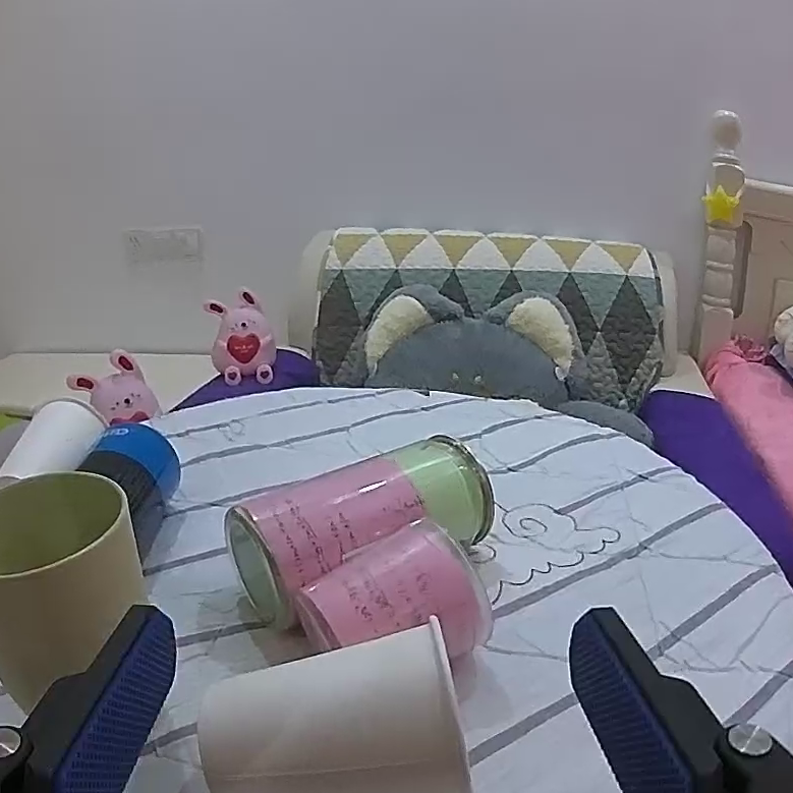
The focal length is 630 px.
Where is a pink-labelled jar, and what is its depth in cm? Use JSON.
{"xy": [411, 575], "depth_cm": 25.5}
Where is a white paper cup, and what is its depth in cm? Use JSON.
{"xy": [338, 732], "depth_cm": 18.1}
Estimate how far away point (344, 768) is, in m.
0.178
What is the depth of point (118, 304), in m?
1.584
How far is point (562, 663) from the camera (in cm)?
27.2
